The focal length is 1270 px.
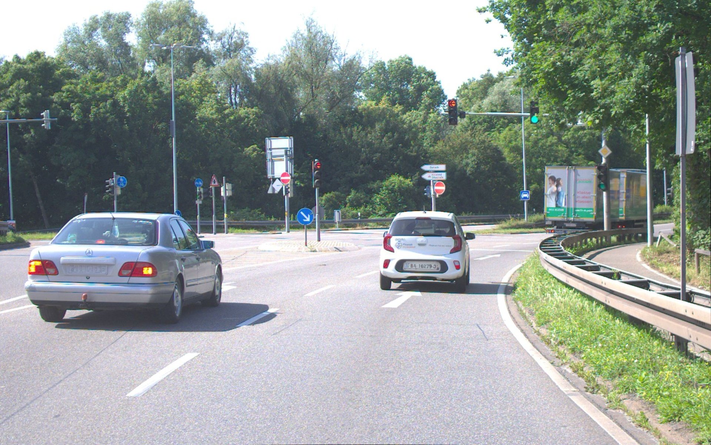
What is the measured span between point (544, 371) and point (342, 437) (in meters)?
4.40

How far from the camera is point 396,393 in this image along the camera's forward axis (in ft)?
35.8

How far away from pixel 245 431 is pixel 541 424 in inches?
86.7

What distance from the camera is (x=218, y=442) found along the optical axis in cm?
842

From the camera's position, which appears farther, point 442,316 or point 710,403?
point 442,316

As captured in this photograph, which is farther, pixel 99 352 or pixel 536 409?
pixel 99 352

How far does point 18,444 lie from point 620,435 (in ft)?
13.4

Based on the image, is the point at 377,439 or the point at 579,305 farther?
the point at 579,305

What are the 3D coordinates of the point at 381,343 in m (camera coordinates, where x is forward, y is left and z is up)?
(14.71, -0.33, -1.45)

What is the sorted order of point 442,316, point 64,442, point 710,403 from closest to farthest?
1. point 64,442
2. point 710,403
3. point 442,316

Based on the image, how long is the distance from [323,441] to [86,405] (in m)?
2.38

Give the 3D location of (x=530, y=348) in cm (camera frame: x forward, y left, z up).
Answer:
(1452, -203, -149)

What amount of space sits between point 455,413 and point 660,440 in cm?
180

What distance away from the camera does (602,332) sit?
13.9 meters

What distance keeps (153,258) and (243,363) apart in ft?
9.14

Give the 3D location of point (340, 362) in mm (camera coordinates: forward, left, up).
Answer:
(12931, 126, -1461)

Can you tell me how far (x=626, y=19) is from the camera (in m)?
21.2

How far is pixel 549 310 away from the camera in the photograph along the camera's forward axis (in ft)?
59.2

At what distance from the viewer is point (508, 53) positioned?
32.3 metres

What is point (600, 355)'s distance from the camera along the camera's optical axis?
40.9 ft

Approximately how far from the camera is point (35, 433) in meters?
8.67

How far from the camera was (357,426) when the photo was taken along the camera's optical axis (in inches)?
360

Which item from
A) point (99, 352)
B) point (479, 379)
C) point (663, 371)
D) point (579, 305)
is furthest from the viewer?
point (579, 305)
